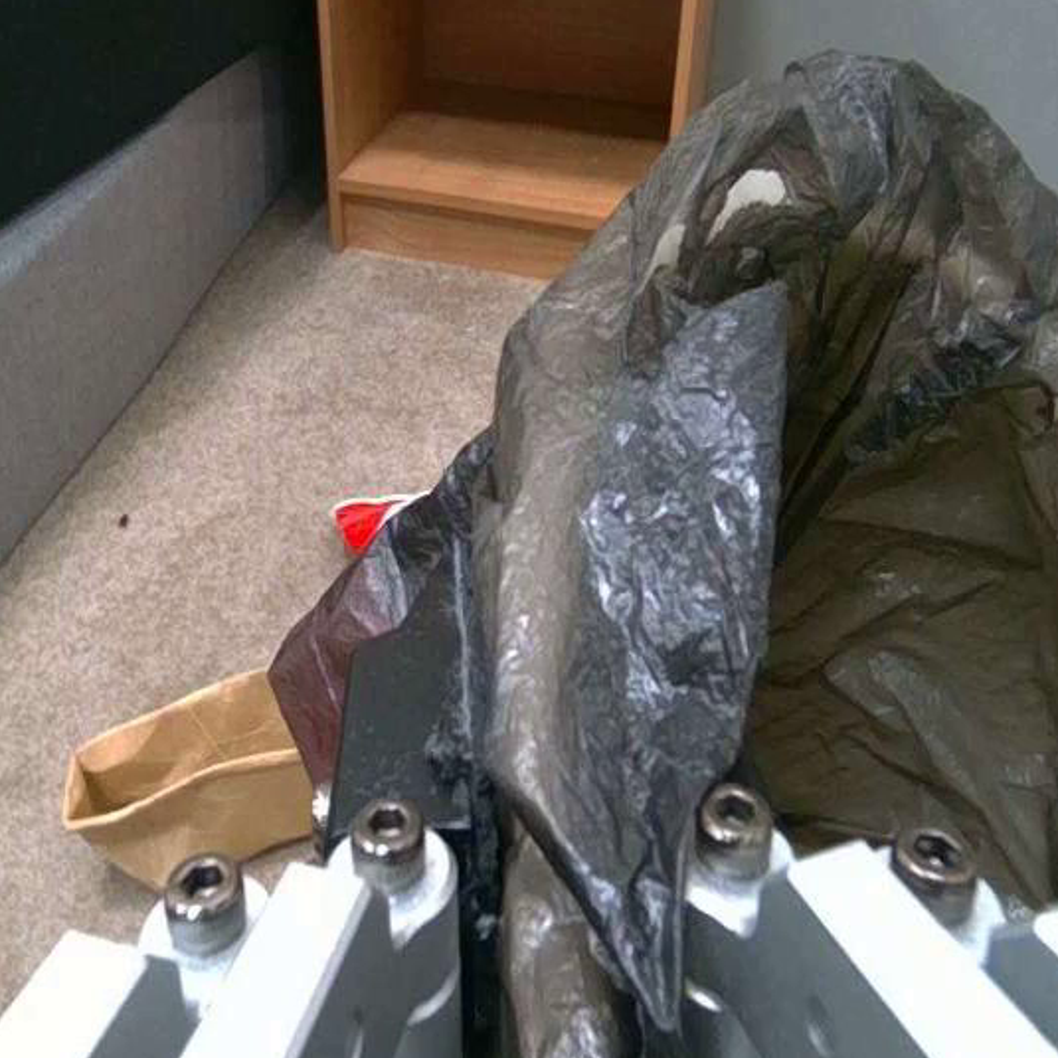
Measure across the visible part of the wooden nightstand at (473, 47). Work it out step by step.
True size ≈ 40.8 cm
Opposite edges: (321, 47), (706, 47)
Apparent size = 706 − 321 = 385 px
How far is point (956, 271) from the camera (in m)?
0.17
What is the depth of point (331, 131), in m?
1.08
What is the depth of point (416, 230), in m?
1.13
